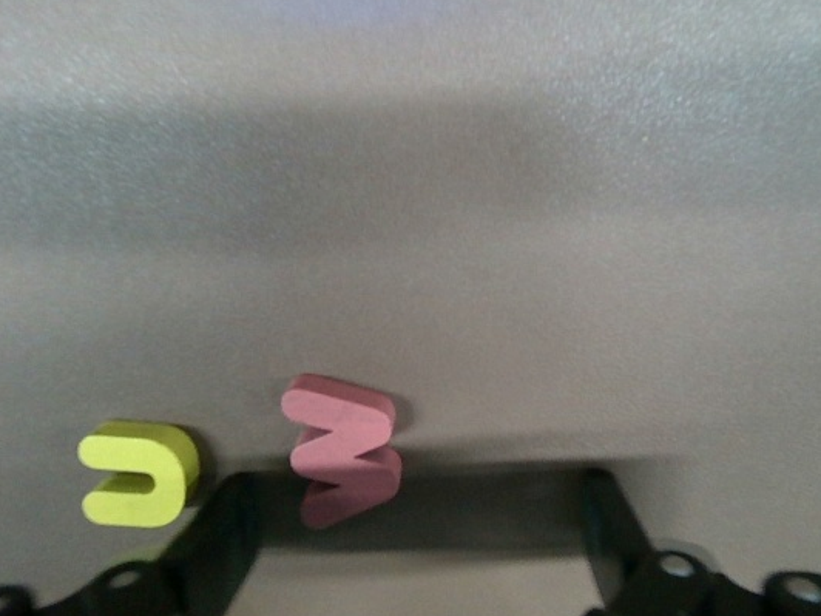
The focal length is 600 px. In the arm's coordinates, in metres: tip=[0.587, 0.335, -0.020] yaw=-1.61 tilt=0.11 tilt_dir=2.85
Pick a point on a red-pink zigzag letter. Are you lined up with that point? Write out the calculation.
Red-pink zigzag letter: at (341, 453)
Going straight down, the gripper lands at: (420, 483)
Error right in the image ≈ -0.016 m
Error up in the image ≈ 0.023 m
Image right, in the arm's axes = (cos(yaw), sin(yaw)) = (cos(-1.61), sin(-1.61)) = (-0.039, -0.999)
Image up, in the arm's axes = (-sin(yaw), cos(yaw)) = (0.999, -0.039)
Move = error right × image right + error up × image up = -0.016 × (-0.039, -0.999) + 0.023 × (0.999, -0.039) = (0.024, 0.015) m
Target = tip + move = (0.587, 0.335) + (0.024, 0.015) = (0.611, 0.350) m
Length of the move = √(0.024² + 0.015²) = 0.028 m
Lined up (within 0.02 m)? 0.028 ≥ 0.02, so no
